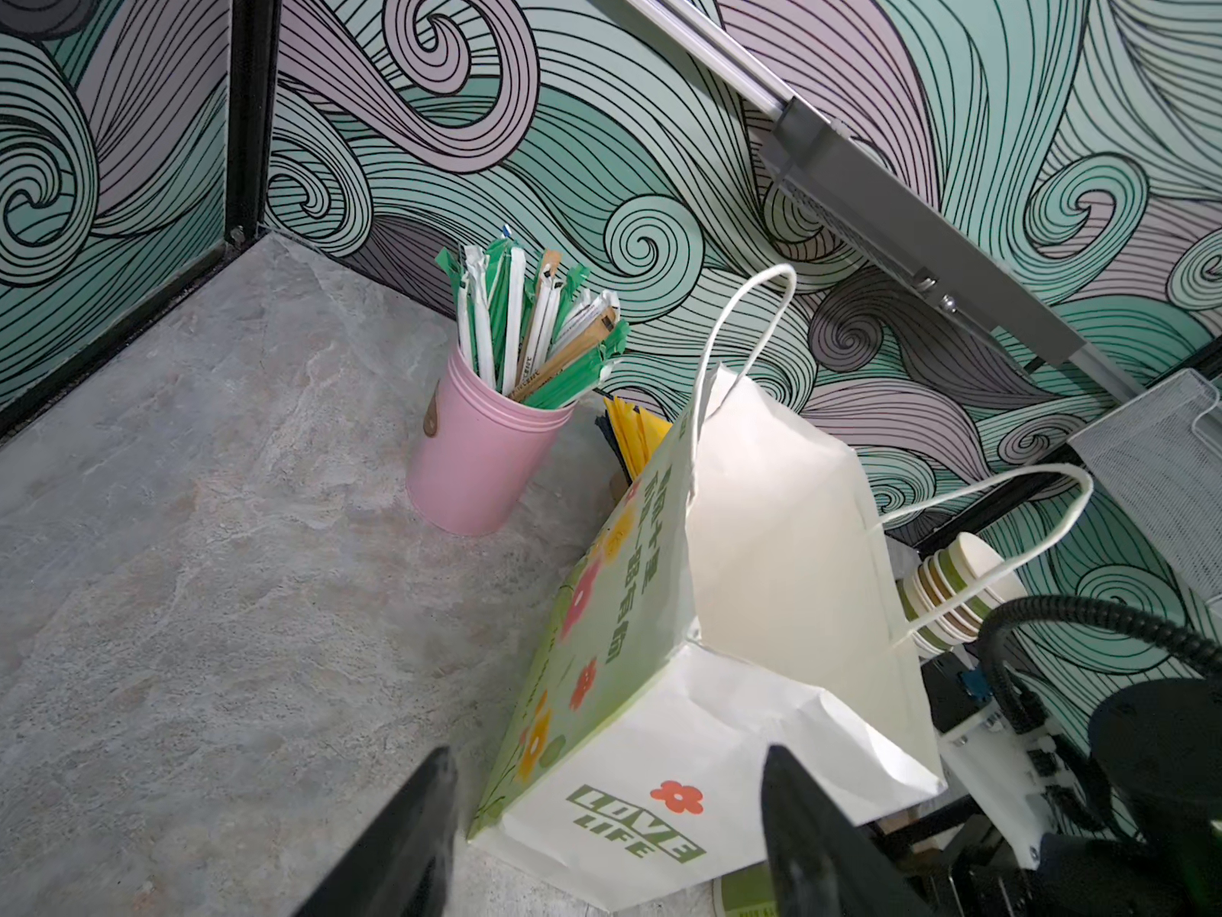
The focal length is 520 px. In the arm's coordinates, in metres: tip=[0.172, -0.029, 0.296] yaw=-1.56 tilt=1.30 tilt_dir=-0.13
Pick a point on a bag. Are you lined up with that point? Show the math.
Bag: at (761, 556)
Where the gripper would land if lowered vertically: below the image
Gap right in the image: about 0.206 m
Gap up in the image: about 0.209 m
Image right, in the arm's axes = (cos(yaw), sin(yaw)) = (cos(-1.56), sin(-1.56)) = (0.011, -1.000)
Image up, in the arm's axes = (-sin(yaw), cos(yaw)) = (1.000, 0.011)
Move = gap right * image right + gap up * image up = 0.206 * (0.011, -1.000) + 0.209 * (1.000, 0.011) = (0.211, -0.204) m
New position = tip + move = (0.172, -0.029) + (0.211, -0.204) = (0.383, -0.233) m
Distance to move = sqrt(0.211^2 + (-0.204)^2) = 0.293 m
Lined up (within 0.02 m)? 0.293 >= 0.02, so no
